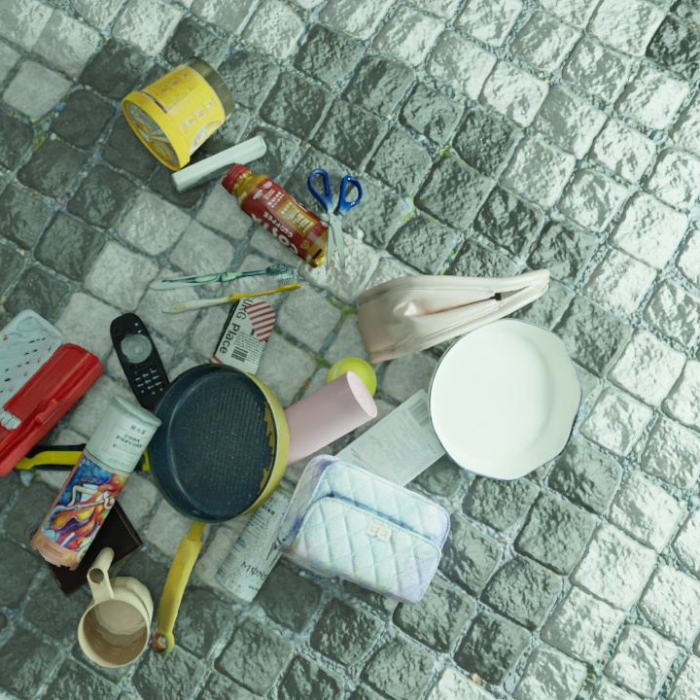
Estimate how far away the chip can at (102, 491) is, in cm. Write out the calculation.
Edges: (139, 405), (48, 563)
Physical size across the view ≈ 22.9 cm
Apparent size = sqrt((139 - 48)^2 + (563 - 405)^2) = 182 px
Focal length ≈ 890 px
Depth = focal length * physical size / apparent size = 890 * 22.9 / 182 = 112.0 cm
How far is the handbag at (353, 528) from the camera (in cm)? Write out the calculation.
Edges: (290, 501), (439, 562)
Physical size across the view ≈ 19.8 cm
Apparent size = sqrt((439 - 290)^2 + (562 - 501)^2) = 161 px
Depth = focal length * physical size / apparent size = 890 * 19.8 / 161 = 109.5 cm
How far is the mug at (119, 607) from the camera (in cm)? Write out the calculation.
Edges: (112, 550), (92, 662)
Physical size across the view ≈ 14.1 cm
Apparent size = sqrt((112 - 92)^2 + (662 - 550)^2) = 114 px
Depth = focal length * physical size / apparent size = 890 * 14.1 / 114 = 110.1 cm
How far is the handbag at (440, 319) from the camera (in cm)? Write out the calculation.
Edges: (359, 328), (550, 275)
Physical size across the view ≈ 24.7 cm
Apparent size = sqrt((550 - 359)^2 + (328 - 275)^2) = 198 px
Depth = focal length * physical size / apparent size = 890 * 24.7 / 198 = 111.0 cm
